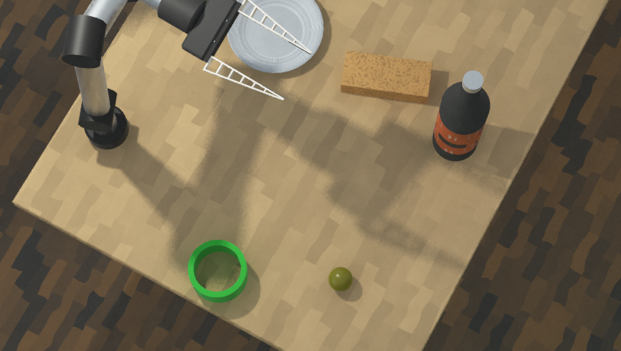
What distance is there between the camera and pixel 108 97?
7.244 feet

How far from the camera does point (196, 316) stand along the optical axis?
3.02m

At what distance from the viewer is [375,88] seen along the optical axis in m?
2.36

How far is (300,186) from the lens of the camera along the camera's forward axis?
7.733ft

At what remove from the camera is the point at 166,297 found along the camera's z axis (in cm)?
303.2

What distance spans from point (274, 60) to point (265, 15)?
0.40 metres

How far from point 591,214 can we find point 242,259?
3.519 feet

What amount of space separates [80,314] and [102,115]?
884 millimetres

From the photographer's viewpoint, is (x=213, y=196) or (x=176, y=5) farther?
(x=213, y=196)

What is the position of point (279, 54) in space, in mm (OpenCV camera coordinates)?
(-53, -206, 2415)

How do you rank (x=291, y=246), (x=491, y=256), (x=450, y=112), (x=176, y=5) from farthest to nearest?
(x=491, y=256) > (x=291, y=246) > (x=450, y=112) > (x=176, y=5)

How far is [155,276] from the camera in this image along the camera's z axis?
2.32 meters

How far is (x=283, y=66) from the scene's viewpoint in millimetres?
2395

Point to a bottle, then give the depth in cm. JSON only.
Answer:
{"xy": [461, 118], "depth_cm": 217.1}

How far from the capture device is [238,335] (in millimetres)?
3010

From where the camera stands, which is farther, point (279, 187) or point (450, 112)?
point (279, 187)

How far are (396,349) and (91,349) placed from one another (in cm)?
94.4

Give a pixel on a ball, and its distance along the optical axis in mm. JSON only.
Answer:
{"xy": [340, 278], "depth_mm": 2274}

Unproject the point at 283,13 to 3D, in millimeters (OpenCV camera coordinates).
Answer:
(-47, -278, 2435)
